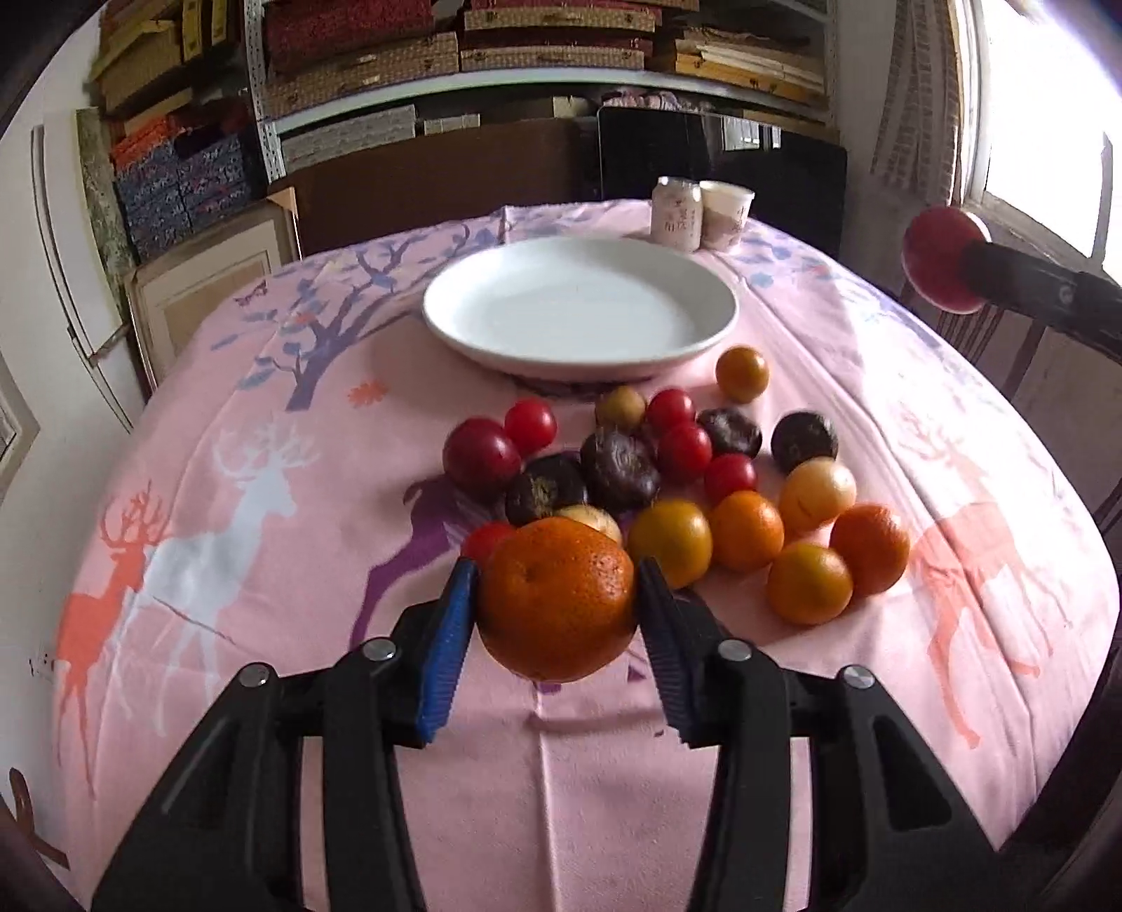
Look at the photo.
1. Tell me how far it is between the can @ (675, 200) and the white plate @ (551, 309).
23.9 centimeters
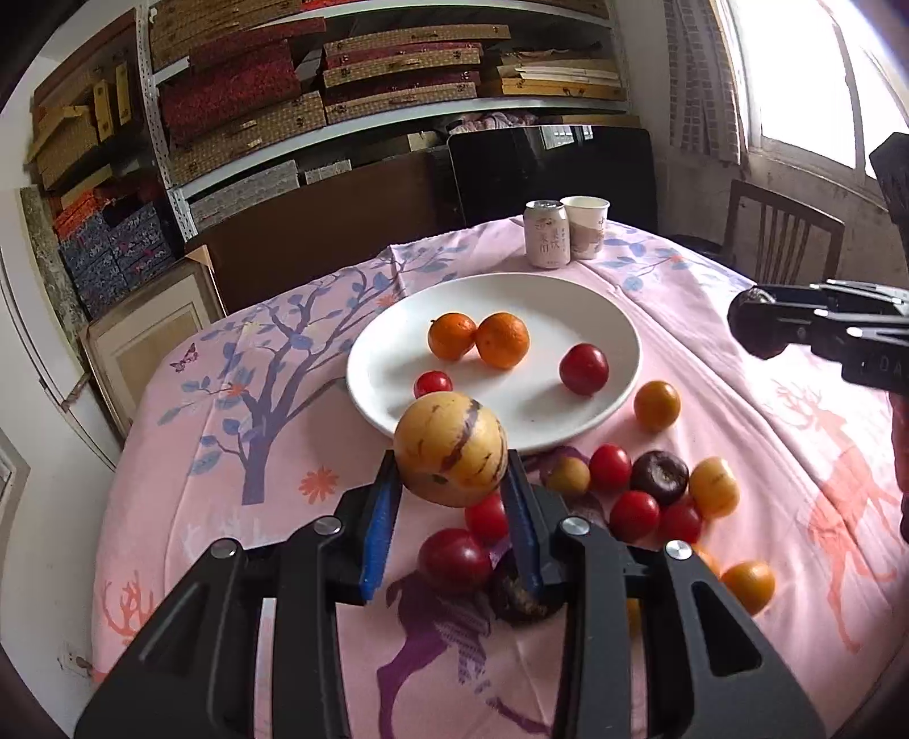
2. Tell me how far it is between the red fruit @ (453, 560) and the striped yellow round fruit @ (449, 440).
9.5 centimeters
